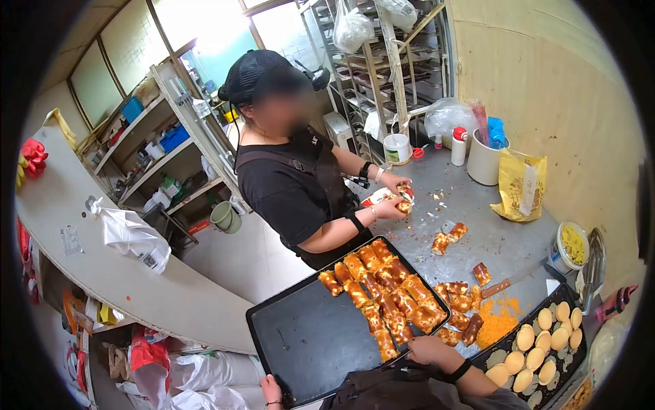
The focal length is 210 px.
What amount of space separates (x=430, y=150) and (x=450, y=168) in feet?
0.593

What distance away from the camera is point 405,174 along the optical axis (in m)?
0.957

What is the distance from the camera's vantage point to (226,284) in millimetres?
1547

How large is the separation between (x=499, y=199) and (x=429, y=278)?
1.553 ft

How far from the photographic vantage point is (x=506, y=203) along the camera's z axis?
1.971 feet

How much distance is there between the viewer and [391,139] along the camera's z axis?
0.982 meters

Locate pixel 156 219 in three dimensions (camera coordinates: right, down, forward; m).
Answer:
(-1.701, 0.075, 1.495)

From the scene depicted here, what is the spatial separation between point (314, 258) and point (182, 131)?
155.0cm

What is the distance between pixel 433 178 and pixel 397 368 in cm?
80.1

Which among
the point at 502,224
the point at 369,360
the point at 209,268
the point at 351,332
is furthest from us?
the point at 209,268

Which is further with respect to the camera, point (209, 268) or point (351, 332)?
point (209, 268)

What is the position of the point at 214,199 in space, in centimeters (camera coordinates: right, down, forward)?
(-147.7, -14.5, 231.2)

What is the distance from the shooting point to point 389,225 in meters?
0.817

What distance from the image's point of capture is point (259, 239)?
2.020m

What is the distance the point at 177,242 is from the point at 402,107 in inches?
109.96

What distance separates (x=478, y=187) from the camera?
0.783 m

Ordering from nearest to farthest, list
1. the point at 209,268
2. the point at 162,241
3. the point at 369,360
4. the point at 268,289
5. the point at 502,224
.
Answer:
the point at 369,360, the point at 502,224, the point at 162,241, the point at 268,289, the point at 209,268

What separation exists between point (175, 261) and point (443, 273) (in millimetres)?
1807

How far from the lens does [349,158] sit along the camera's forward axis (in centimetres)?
86.0

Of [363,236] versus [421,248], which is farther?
[363,236]

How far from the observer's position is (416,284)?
0.587m

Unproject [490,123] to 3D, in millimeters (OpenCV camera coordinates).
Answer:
(692, -383, 669)
